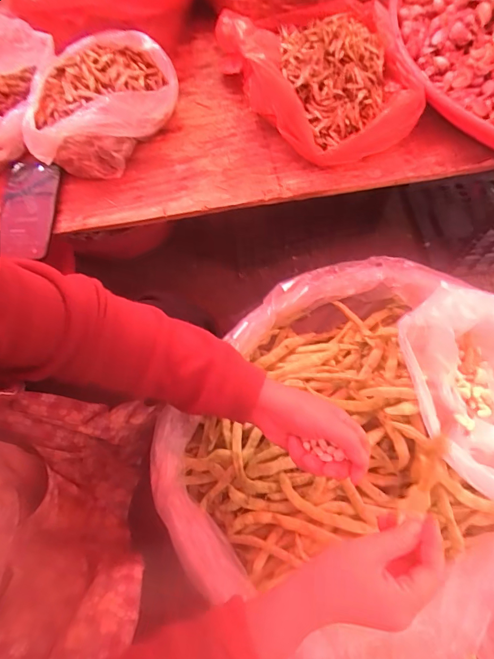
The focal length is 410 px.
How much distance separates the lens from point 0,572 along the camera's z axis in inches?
15.70

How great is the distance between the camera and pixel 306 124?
22.92 inches

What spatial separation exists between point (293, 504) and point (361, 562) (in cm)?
19.5

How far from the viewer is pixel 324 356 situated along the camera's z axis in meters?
0.584

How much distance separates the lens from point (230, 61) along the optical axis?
2.139ft

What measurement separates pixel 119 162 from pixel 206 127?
0.152 metres

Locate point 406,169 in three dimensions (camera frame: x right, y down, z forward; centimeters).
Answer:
(23.7, -23.8, 60.0)

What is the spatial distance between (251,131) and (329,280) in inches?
10.61

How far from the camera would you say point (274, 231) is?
1.004 meters

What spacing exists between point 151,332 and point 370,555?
0.286 metres

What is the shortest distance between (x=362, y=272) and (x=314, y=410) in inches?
10.98

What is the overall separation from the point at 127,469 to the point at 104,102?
1.849 feet

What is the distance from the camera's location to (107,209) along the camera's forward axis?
0.598 metres

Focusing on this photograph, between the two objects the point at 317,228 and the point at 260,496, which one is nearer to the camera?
the point at 260,496

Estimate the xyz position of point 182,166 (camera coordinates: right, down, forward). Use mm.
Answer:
(-100, -252, 622)

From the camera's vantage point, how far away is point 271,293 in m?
0.629

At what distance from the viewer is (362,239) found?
1.076 meters

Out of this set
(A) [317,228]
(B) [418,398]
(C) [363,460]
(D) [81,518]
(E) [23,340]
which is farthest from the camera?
(A) [317,228]

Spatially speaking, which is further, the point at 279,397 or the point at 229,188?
the point at 229,188

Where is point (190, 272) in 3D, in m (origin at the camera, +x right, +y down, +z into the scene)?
(-0.154, -0.156, 1.099)

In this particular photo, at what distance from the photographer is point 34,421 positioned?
0.485m

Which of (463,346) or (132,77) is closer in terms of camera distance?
(463,346)

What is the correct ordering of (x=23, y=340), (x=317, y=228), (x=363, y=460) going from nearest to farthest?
(x=23, y=340) < (x=363, y=460) < (x=317, y=228)
